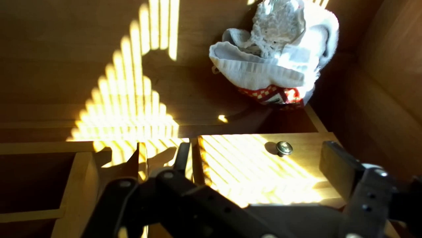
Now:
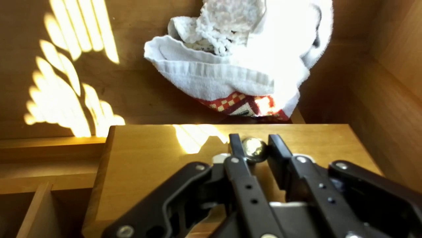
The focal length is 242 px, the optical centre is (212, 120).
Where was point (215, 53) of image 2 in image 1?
[260, 56]
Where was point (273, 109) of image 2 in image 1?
[296, 98]
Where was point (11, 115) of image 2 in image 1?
[76, 99]
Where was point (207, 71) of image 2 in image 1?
[256, 68]
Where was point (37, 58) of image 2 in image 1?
[114, 52]
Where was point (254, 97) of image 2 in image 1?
[283, 89]
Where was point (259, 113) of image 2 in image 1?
[286, 101]
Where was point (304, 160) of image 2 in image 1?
moved
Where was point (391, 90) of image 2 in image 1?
[373, 89]
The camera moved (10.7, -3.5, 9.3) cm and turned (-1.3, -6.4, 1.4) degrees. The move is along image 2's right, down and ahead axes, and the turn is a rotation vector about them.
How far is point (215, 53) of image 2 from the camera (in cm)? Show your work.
In image 1: (260, 56)
Lens distortion: small
Corrected for the turn = (260, 56) rotated by (1.3, 6.4, -1.4) degrees = (288, 47)
Shift in x = 288 - 215 = 73 px
Pixels from centre = 288 - 212 = 76 px
Depth = (focal length * move right - pixels from centre * move ahead) / shift = (242 * 10.7 - 76 * 9.3) / 73 = (2589.4 - 706.8) / 73 = 1882.6 / 73 = 25.8 cm
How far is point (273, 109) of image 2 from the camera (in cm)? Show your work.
In image 1: (296, 98)
Lens distortion: small
Corrected for the turn = (296, 98) rotated by (1.3, 6.4, -1.4) degrees = (327, 89)
Shift in x = 327 - 273 = 54 px
Pixels from centre = 327 - 212 = 115 px
Depth = (focal length * move right - pixels from centre * move ahead) / shift = (242 * 10.7 - 115 * 9.3) / 54 = (2589.4 - 1069.5) / 54 = 1519.9 / 54 = 28.1 cm
